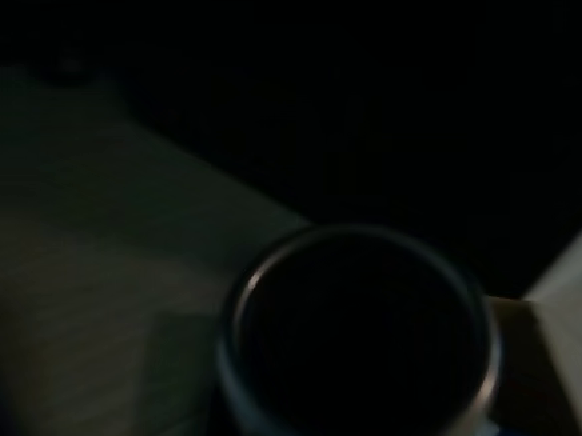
How far are the spot at pixel (534, 330) and the spot at pixel (147, 290) from each other (millimetres)? Tell me briefly.
Answer: My estimate is 620 millimetres.
What's the camera's distance to the spot at pixel (543, 282) (millimetres)? Tell me briefly.
Answer: I'd say 830 millimetres.
i need the depth for the spot at pixel (144, 407)
Answer in millimetres. Tell me briefly.
Answer: Close to 798 millimetres.
What's the z-distance of the spot at pixel (147, 290) from the camera (millimetres)? Tell me briefly.
Answer: That's 897 millimetres.
